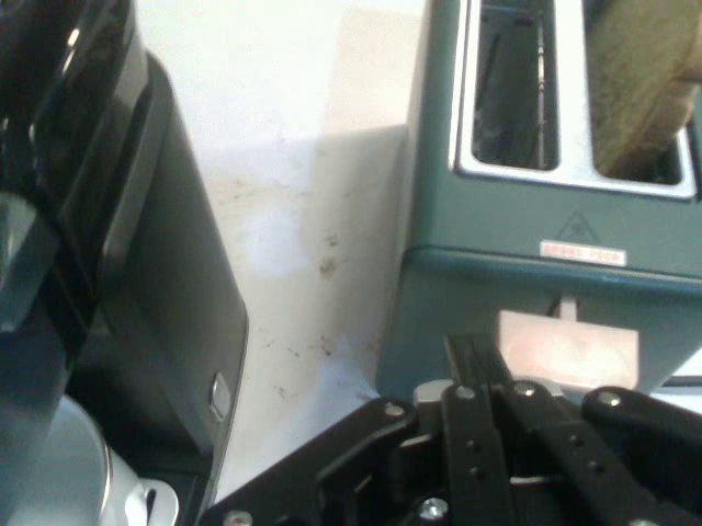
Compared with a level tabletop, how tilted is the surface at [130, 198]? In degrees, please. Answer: 76
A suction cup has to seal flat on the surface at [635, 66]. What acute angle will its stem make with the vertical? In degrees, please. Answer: 84
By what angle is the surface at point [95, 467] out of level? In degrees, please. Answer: 21
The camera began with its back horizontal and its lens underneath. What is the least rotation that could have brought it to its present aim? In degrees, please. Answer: 31
